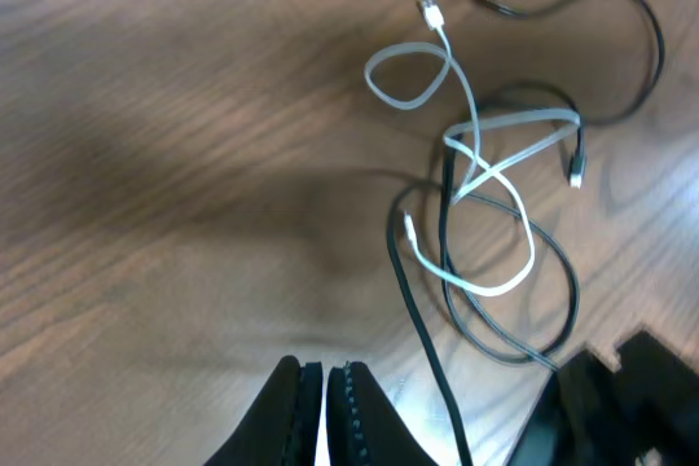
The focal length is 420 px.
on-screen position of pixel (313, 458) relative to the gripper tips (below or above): Below.
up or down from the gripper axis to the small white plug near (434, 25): Up.
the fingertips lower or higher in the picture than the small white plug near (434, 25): Lower.
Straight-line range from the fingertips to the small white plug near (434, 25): 14.5 inches.
